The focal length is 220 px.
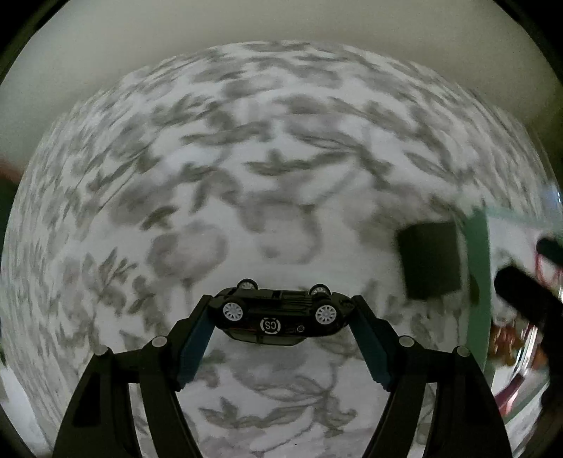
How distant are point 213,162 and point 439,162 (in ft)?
0.681

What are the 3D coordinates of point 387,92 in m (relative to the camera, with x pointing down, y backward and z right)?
(-0.171, -0.182, 0.122)

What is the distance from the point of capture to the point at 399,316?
130 millimetres

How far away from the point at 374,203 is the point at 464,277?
105 mm

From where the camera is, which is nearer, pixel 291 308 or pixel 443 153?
pixel 291 308

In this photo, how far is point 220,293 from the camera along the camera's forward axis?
0.374 feet

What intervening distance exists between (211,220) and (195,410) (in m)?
0.149

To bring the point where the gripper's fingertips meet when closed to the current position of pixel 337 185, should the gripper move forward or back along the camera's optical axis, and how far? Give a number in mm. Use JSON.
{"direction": "forward", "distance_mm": 23}

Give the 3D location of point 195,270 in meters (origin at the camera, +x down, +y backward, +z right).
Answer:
(0.020, -0.144, -0.060)

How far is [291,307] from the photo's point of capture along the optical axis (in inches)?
4.10

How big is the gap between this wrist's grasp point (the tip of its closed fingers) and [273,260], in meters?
0.027

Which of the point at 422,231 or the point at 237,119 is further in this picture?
the point at 237,119

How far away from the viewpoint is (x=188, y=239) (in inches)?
5.91

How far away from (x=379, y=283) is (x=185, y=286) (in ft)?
0.448

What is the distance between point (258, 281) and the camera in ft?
0.462

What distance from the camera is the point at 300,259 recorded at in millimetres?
143

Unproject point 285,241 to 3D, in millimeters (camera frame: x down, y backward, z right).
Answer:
(-1, -147, 3)

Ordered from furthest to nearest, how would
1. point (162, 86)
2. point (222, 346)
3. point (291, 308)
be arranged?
1. point (162, 86)
2. point (222, 346)
3. point (291, 308)

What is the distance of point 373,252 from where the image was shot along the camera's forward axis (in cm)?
14.2

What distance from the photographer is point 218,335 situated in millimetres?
133

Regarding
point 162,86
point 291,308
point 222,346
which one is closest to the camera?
point 291,308

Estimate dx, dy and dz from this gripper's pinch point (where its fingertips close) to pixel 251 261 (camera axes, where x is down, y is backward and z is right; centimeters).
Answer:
(-2.2, -1.4, -2.0)

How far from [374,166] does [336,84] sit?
116mm

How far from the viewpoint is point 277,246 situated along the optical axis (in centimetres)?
14.6

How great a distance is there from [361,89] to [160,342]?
0.274 m

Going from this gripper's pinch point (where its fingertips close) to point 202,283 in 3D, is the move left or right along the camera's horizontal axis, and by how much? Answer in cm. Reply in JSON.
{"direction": "left", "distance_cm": 5.4}

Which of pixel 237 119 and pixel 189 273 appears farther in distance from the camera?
pixel 237 119
